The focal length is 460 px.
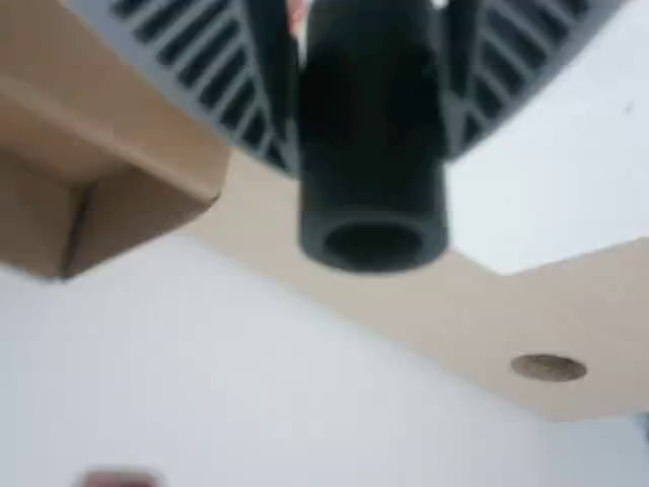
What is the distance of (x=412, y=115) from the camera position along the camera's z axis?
12.1 centimetres

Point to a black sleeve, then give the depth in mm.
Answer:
(374, 172), 115 mm
